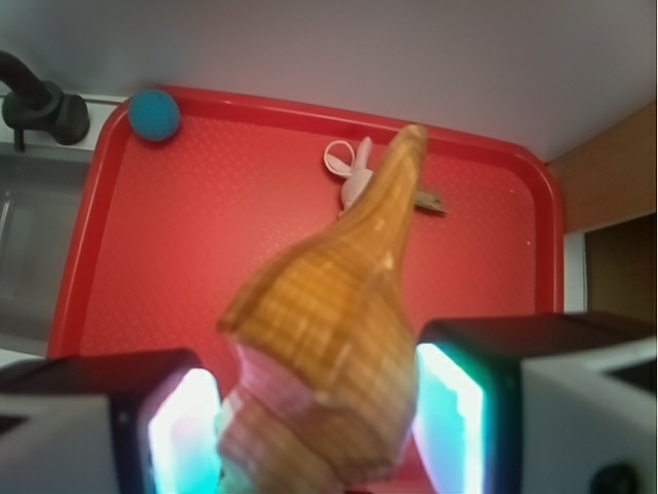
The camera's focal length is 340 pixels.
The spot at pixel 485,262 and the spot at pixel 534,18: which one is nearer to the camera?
The spot at pixel 534,18 is nearer.
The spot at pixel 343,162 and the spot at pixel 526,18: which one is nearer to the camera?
The spot at pixel 526,18 is nearer.
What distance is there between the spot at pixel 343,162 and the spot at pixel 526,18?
Around 162 mm.
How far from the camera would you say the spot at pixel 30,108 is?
It's about 266 mm away.
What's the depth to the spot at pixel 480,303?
Looks like 292 mm.
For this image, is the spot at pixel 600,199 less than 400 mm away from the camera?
yes
